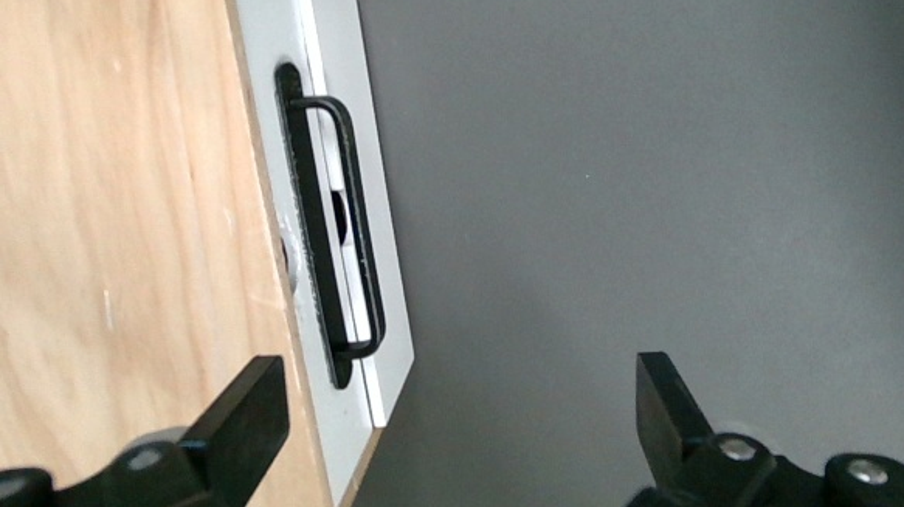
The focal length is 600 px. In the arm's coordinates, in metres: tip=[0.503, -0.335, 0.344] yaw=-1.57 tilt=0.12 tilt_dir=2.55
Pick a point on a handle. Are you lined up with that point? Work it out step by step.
Handle: pixel (362, 230)
Going straight down, the gripper lands at: (516, 162)
Gap right in the image ≈ -0.088 m
Gap up in the image ≈ -0.014 m
Image right, in the arm's axes = (cos(yaw), sin(yaw)) = (cos(-1.57), sin(-1.57)) = (0.001, -1.000)
Image up, in the arm's axes = (-sin(yaw), cos(yaw)) = (1.000, 0.001)
Move = gap right × image right + gap up × image up = -0.088 × (0.001, -1.000) + (-0.014) × (1.000, 0.001) = (-0.014, 0.088) m
Target = tip + move = (0.503, -0.335) + (-0.014, 0.088) = (0.489, -0.247) m
Distance to move = √((-0.014)² + 0.088²) = 0.089 m
Lined up (within 0.02 m)? 0.089 ≥ 0.02, so no
